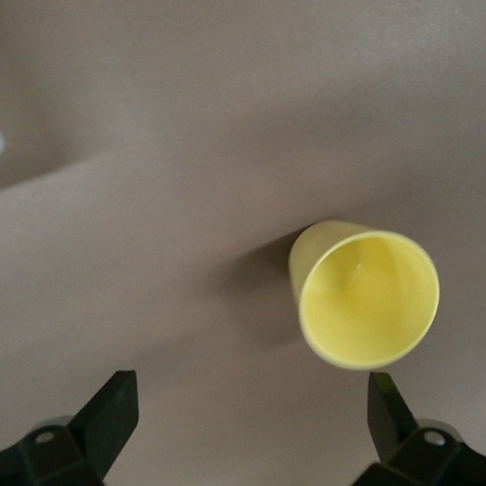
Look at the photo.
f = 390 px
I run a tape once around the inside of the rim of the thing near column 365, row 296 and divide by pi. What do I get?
Around 72 millimeters.
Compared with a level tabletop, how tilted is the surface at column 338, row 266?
Around 1°.
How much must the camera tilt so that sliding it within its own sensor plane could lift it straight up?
Around 75°.
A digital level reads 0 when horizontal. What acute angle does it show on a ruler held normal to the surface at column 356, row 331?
Around 12°.
